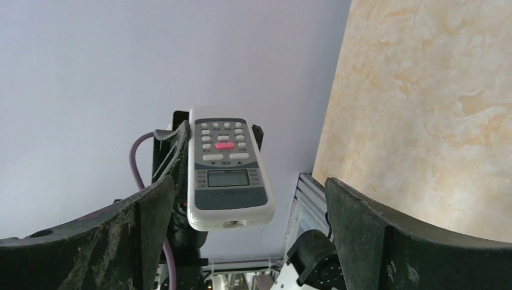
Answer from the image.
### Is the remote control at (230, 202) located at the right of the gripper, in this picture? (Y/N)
N.

